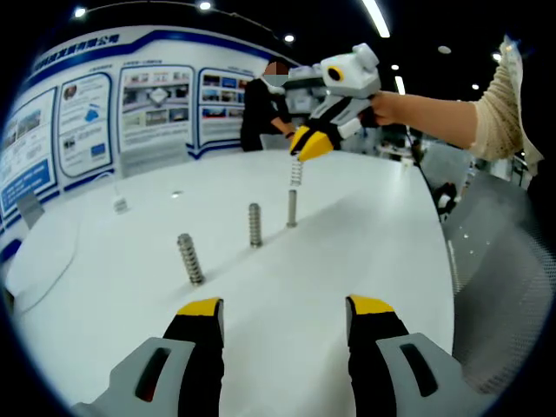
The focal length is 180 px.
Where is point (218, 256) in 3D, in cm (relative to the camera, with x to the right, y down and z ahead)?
(-7.9, 5.5, 21.8)

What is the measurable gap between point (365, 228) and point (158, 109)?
7.283 feet

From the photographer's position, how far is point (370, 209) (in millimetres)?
361

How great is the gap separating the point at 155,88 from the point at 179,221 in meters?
2.076

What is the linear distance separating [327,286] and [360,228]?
0.150 metres

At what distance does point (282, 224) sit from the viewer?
299 mm

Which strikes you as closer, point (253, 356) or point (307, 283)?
point (253, 356)

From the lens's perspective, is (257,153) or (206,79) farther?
(206,79)

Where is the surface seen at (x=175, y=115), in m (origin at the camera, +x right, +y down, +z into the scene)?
(-1.217, -1.110, 1.645)

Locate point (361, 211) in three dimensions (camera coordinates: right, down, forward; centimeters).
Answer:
(16.3, -0.3, 35.0)

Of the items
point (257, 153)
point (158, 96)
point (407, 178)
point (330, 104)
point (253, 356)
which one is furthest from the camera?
point (158, 96)

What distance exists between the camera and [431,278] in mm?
166

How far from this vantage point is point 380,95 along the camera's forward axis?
206 millimetres

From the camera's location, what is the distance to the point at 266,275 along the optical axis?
19.2 centimetres

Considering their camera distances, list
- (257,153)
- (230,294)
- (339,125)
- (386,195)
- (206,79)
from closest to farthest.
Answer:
(230,294) → (339,125) → (386,195) → (257,153) → (206,79)

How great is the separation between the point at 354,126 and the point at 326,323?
0.231m

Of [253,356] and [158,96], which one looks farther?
[158,96]

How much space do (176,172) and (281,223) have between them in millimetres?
657

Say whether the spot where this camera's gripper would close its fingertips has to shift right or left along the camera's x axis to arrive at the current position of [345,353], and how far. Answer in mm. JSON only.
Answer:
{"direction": "right", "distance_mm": 46}

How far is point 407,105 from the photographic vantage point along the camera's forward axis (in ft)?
0.700

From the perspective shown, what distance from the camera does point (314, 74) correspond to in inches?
84.49

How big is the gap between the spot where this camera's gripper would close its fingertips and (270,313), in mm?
46

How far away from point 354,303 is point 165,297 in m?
0.175

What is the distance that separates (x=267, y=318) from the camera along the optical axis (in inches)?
5.58

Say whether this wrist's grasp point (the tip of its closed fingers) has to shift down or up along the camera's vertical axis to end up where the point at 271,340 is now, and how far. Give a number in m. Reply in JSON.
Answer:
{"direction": "down", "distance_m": 0.043}

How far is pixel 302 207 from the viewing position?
1.202 ft

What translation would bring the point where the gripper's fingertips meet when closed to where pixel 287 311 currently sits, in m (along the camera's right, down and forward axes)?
(0.002, 0.030, 0.034)
